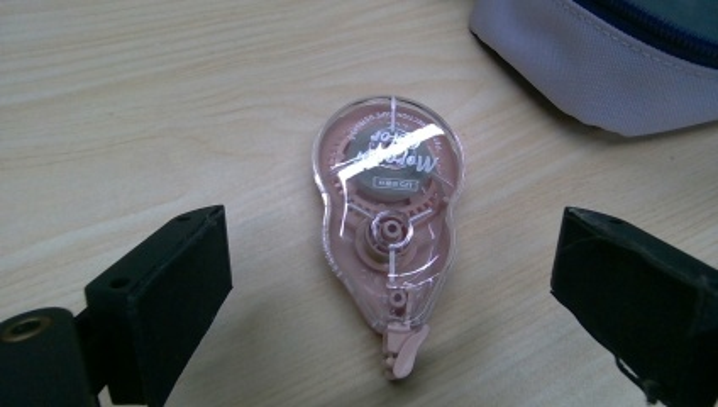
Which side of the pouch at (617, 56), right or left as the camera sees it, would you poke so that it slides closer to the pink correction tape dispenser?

right

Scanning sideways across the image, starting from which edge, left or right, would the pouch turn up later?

left

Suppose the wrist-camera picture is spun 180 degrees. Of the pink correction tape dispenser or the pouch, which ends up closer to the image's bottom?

the pouch

